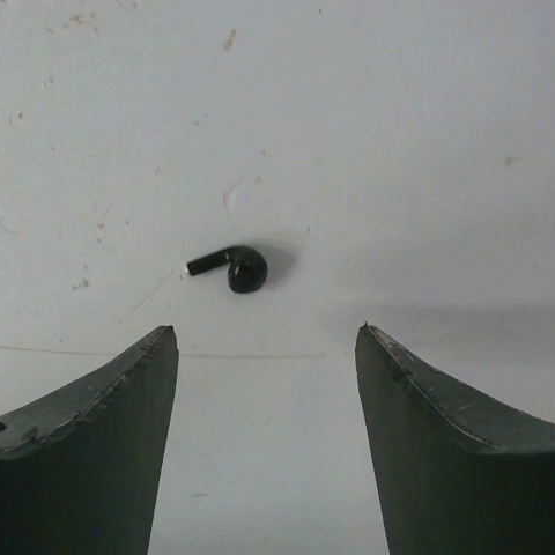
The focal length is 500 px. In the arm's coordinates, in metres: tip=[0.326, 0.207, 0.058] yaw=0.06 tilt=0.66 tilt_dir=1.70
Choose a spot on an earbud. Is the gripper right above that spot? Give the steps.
Earbud: pixel (244, 259)
Spot straight below the gripper: (273, 296)
Gap right in the picture ~ -0.011 m
Gap up in the picture ~ 0.016 m
Picture right, in the arm's axes = (cos(yaw), sin(yaw)) = (cos(0.06), sin(0.06)) = (0.998, 0.060)
Picture up, in the arm's axes = (-sin(yaw), cos(yaw)) = (-0.060, 0.998)
Move = gap right * picture right + gap up * picture up = -0.011 * (0.998, 0.060) + 0.016 * (-0.060, 0.998) = (-0.012, 0.015) m
Target = tip + move = (0.326, 0.207) + (-0.012, 0.015) = (0.314, 0.222) m
Length of the move = sqrt((-0.012)**2 + 0.015**2) = 0.019 m
Lined up (within 0.02 m)? 0.019 < 0.02, so yes
